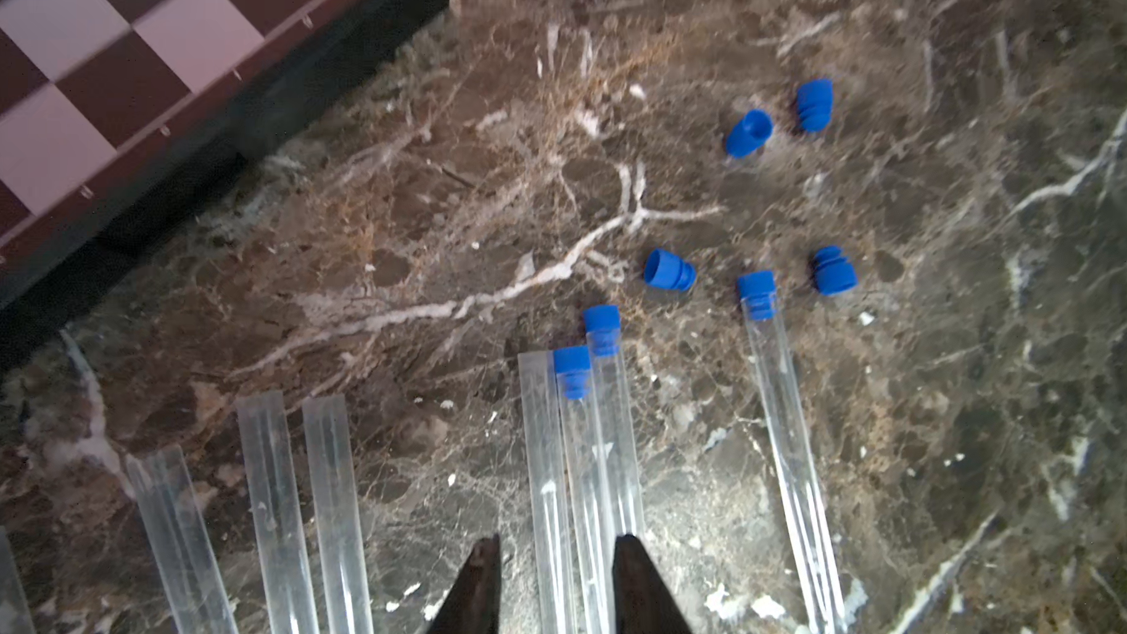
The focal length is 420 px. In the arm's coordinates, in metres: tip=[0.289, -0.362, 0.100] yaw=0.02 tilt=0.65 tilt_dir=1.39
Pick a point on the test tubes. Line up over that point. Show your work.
Test tubes: pixel (544, 473)
Spot straight below the gripper: (522, 478)
Error right in the image ~ 0.010 m
Error up in the image ~ 0.002 m
Image right, in the arm's axes = (cos(yaw), sin(yaw)) = (cos(0.02), sin(0.02)) = (1.000, 0.020)
Image up, in the arm's axes = (-sin(yaw), cos(yaw)) = (-0.020, 1.000)
Move = error right * image right + error up * image up = 0.010 * (1.000, 0.020) + 0.002 * (-0.020, 1.000) = (0.010, 0.002) m
New position = tip + move = (0.289, -0.362) + (0.010, 0.002) = (0.299, -0.360) m
Length of the move = sqrt(0.010**2 + 0.002**2) = 0.010 m
Already lined up (within 0.02 m)? 0.010 < 0.02, so yes
